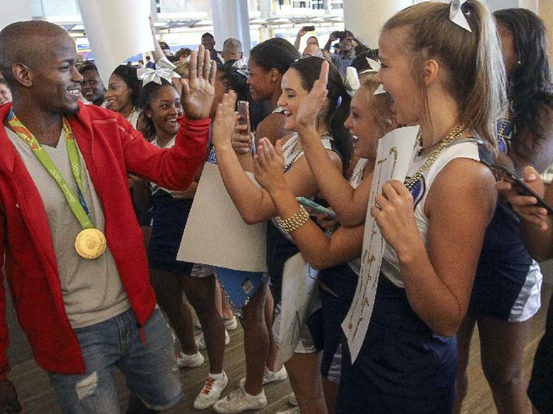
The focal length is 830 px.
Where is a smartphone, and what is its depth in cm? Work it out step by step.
Pixel: (316, 207)
Edges: (295, 197), (336, 217)
Span in pixels = √((336 − 295)² + (217 − 197)²) = 46 px
Actual span ≈ 12.2 cm
Distance = focal length × actual span ÷ span in pixels = 830 × 12.2 ÷ 46 = 220.1 cm
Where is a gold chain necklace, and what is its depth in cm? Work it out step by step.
Pixel: (435, 154)
Edges: (406, 187), (463, 123)
Span in pixels = √((463 − 406)² + (187 − 123)²) = 86 px
Actual span ≈ 19.7 cm
Distance = focal length × actual span ÷ span in pixels = 830 × 19.7 ÷ 86 = 190.1 cm
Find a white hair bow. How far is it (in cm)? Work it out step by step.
Pixel: (158, 72)
Edges: (138, 76), (174, 69)
Span in pixels = √((174 − 138)² + (76 − 69)²) = 37 px
Actual span ≈ 14.9 cm
Distance = focal length × actual span ÷ span in pixels = 830 × 14.9 ÷ 37 = 334.2 cm
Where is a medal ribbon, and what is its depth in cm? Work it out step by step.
Pixel: (52, 168)
Edges: (12, 109), (92, 227)
Span in pixels = √((92 − 12)² + (227 − 109)²) = 143 px
Actual span ≈ 38.5 cm
Distance = focal length × actual span ÷ span in pixels = 830 × 38.5 ÷ 143 = 223.5 cm
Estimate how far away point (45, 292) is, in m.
2.232
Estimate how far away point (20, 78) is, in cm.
219.1
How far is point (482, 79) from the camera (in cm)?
187.1
